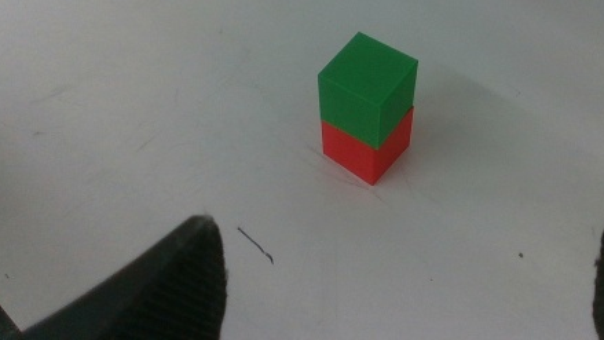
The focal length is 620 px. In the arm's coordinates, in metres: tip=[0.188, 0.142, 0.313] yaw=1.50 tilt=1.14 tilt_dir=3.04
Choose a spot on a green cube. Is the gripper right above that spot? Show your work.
Green cube: pixel (369, 76)
Spot straight below the gripper: below the picture
Error right in the picture ≈ -0.003 m
Error up in the picture ≈ 0.241 m
Picture right, in the arm's axes = (cos(yaw), sin(yaw)) = (cos(1.50), sin(1.50)) = (0.071, 0.997)
Picture up, in the arm's axes = (-sin(yaw), cos(yaw)) = (-0.997, 0.071)
Move = error right × picture right + error up × picture up = -0.003 × (0.071, 0.997) + 0.241 × (-0.997, 0.071) = (-0.240, 0.014) m
Target = tip + move = (0.188, 0.142) + (-0.240, 0.014) = (-0.052, 0.156) m
Length of the move = √((-0.240)² + 0.014²) = 0.240 m
Lined up (within 0.02 m)? 0.240 ≥ 0.02, so no
